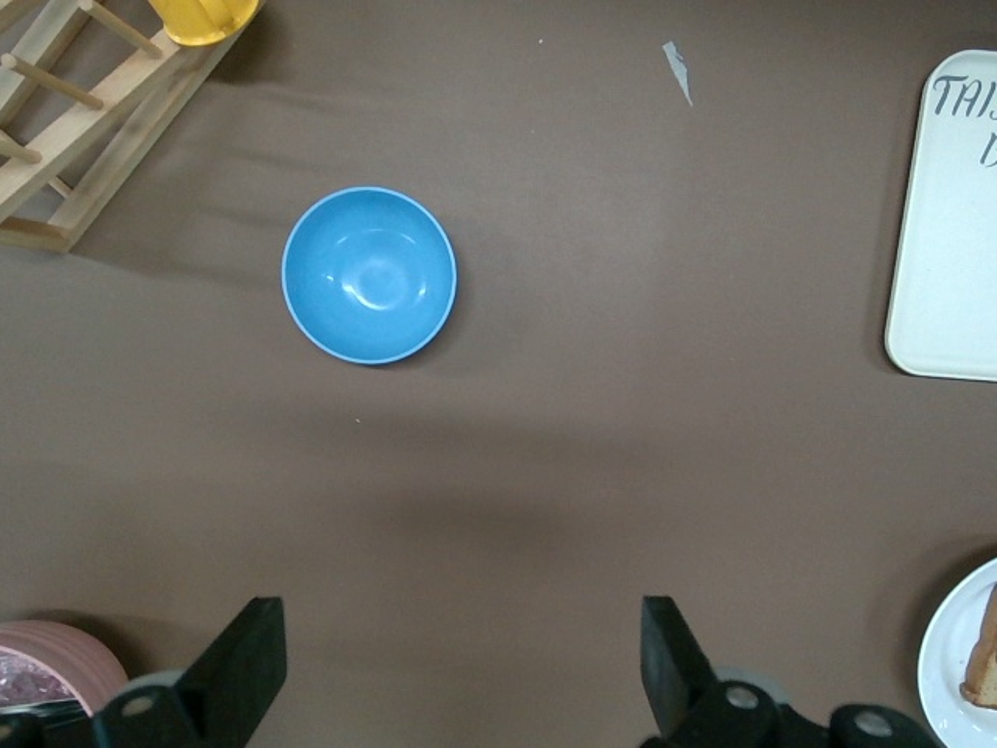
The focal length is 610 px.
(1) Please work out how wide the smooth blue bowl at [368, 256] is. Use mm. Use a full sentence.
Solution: The real width of the smooth blue bowl at [368, 256] is roughly 132 mm.
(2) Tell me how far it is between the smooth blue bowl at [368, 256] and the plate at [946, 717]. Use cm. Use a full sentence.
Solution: Measured in 3D, the distance from the smooth blue bowl at [368, 256] to the plate at [946, 717] is 65.7 cm.
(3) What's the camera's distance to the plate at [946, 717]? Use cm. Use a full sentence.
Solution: In camera coordinates, the plate at [946, 717] has a depth of 54.5 cm.
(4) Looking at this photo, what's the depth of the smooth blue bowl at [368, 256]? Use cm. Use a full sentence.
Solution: The camera sees the smooth blue bowl at [368, 256] at a depth of 49.5 cm.
